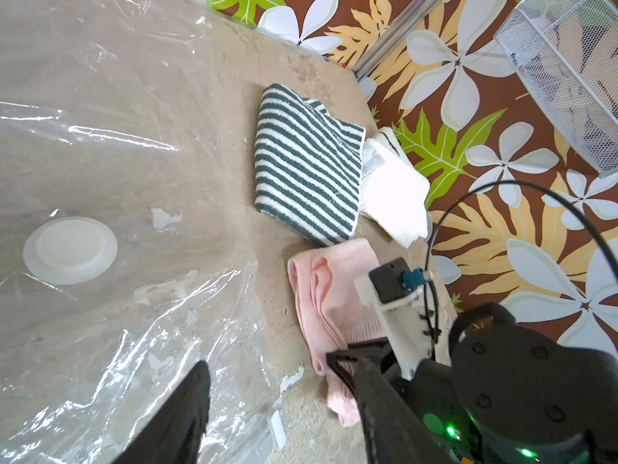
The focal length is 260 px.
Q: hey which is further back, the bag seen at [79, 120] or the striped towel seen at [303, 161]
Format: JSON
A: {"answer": "striped towel"}
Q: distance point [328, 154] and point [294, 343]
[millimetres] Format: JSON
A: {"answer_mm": 266}
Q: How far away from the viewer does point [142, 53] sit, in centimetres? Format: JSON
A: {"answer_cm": 29.7}
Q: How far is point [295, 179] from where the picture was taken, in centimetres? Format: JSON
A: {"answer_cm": 36.5}
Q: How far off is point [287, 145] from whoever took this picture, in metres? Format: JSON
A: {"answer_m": 0.374}
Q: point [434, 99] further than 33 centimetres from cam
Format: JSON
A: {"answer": true}
